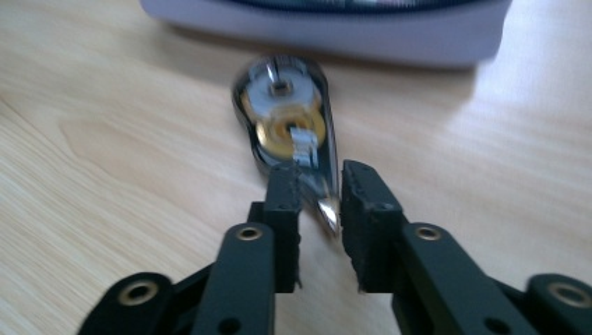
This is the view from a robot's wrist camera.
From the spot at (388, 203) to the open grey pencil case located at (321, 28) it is 102 mm.
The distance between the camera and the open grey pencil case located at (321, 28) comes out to 143 mm.
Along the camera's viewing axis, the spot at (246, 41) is 201 mm out.
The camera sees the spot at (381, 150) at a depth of 146 mm.
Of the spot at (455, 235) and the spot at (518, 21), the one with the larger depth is the spot at (518, 21).
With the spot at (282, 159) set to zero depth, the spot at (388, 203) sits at -45 mm.
